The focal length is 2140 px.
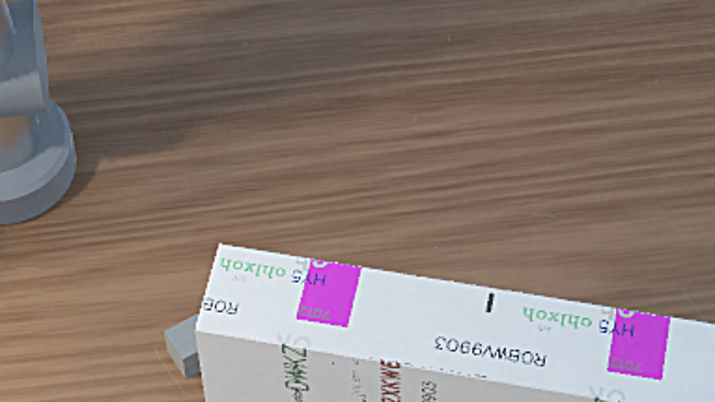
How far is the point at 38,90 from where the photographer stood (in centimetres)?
134.9

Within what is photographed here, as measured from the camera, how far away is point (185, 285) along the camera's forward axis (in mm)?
1413

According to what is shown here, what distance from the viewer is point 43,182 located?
1424 mm

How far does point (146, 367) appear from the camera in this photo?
1.38 metres

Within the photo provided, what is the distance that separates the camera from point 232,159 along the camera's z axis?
57.93 inches

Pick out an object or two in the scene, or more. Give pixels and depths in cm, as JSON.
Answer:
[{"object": "block", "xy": [183, 346], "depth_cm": 135.7}]

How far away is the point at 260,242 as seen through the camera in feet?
4.70

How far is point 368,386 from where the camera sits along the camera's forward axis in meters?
1.18

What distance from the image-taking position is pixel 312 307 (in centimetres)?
117.2
